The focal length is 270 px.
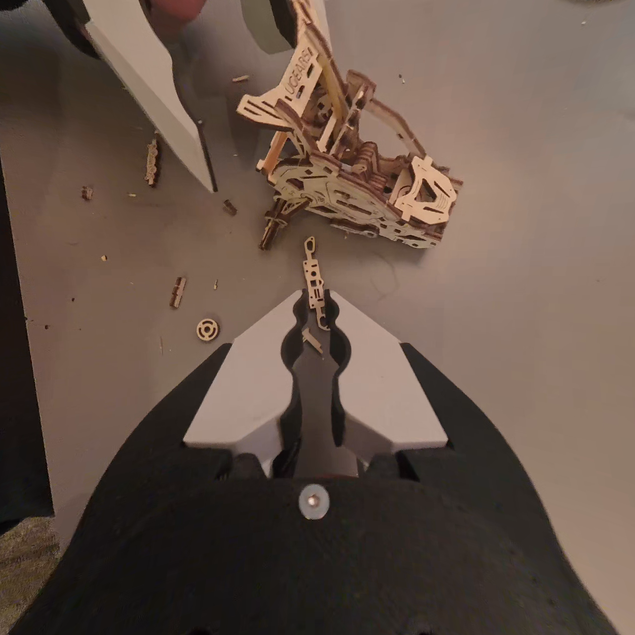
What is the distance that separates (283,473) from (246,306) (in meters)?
0.10

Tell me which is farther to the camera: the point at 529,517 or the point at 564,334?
the point at 564,334

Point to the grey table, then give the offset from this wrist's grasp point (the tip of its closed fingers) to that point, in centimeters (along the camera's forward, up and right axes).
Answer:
[515,309], offset (-0.6, -1.0, 10.8)

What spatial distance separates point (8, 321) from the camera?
17.5 cm

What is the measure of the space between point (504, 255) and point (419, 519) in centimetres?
15.3

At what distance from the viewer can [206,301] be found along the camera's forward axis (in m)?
0.16

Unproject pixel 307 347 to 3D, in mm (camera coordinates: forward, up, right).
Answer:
(154, -17, -6)

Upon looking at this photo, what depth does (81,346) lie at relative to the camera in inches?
6.51

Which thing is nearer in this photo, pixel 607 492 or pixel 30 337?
pixel 607 492

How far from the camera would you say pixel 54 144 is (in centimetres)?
18.7

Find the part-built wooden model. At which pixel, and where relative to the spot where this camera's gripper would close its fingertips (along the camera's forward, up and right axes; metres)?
[357, 178], offset (-0.029, 0.050, 0.018)

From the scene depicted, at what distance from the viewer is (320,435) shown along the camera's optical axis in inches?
5.76

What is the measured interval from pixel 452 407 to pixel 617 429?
0.13 m

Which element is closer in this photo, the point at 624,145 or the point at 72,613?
the point at 72,613

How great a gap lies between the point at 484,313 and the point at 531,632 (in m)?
0.14

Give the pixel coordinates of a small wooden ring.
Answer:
(208, 329)

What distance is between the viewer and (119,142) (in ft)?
0.60

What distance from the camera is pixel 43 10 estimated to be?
0.20 metres

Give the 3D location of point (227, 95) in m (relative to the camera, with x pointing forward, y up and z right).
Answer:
(0.180, 0.150, -0.061)

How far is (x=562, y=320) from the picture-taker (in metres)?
0.14
